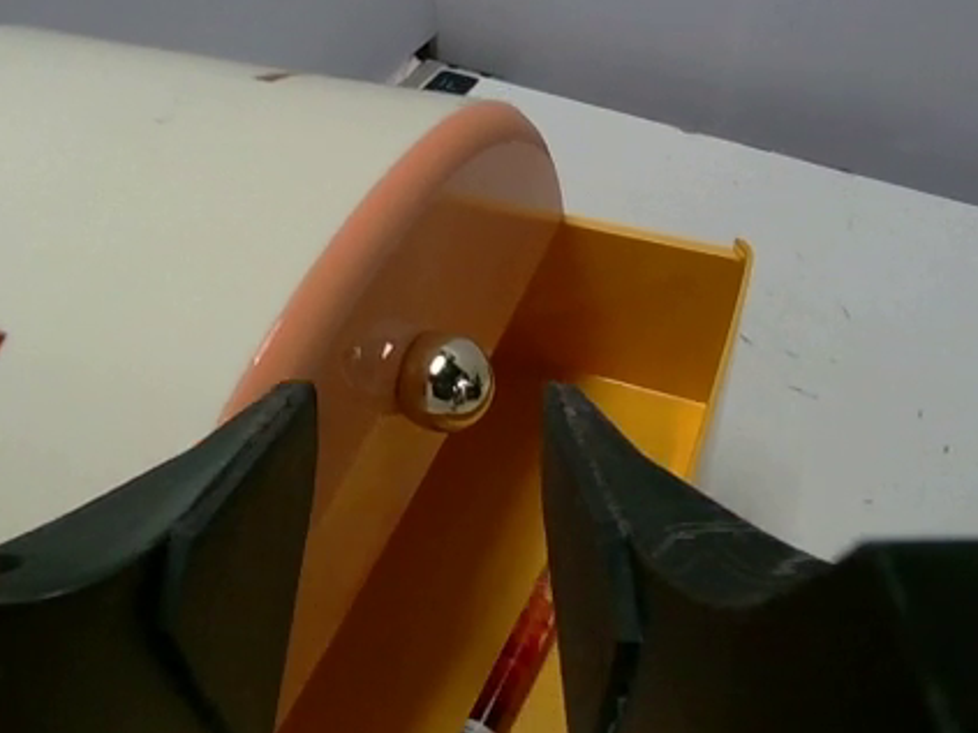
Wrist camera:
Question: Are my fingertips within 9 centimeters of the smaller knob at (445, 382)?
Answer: Yes

